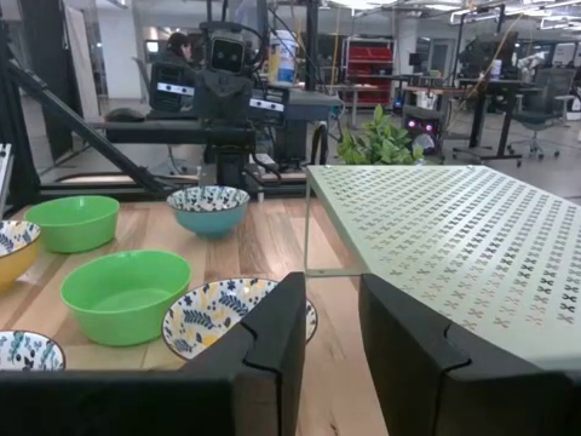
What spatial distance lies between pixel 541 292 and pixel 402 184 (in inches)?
7.72

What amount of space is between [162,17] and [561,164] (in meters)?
4.356

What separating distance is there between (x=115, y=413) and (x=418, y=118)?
429.8 centimetres

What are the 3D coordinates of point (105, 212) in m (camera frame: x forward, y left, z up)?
(0.592, 0.278, 0.008)

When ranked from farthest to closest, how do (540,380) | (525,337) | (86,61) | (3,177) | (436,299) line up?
(86,61)
(3,177)
(436,299)
(525,337)
(540,380)

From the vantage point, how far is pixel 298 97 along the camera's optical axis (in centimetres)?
139.5

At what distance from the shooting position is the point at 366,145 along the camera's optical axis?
641 mm

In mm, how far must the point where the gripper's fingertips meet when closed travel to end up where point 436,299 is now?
97

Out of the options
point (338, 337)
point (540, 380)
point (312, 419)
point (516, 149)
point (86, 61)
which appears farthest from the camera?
point (516, 149)

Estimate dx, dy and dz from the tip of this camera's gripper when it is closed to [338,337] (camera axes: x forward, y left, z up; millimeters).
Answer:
(267, -34, -95)

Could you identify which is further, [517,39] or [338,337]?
[517,39]

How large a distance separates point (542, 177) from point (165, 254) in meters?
4.128

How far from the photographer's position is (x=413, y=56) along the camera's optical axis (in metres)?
4.240

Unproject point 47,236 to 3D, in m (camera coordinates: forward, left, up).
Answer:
(0.505, 0.313, -0.024)

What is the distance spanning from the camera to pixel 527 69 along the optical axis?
415.4 cm

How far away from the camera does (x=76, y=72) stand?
347.1 centimetres

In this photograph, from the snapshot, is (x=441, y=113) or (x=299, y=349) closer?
(x=299, y=349)

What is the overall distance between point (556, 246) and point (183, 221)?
453 millimetres

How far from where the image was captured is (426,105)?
13.500ft

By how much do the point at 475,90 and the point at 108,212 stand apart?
406.5 centimetres

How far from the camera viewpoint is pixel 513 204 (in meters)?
0.329

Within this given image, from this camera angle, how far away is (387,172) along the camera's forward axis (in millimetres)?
416

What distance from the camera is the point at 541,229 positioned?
278mm

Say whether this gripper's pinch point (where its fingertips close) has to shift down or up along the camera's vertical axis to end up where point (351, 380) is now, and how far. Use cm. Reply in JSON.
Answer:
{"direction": "down", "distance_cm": 11.6}

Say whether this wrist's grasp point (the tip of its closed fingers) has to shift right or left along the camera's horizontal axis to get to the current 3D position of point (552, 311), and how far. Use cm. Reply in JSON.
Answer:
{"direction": "right", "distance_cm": 11.0}

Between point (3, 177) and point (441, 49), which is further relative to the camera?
point (441, 49)

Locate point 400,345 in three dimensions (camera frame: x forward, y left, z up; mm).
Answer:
(74, -21, -24)
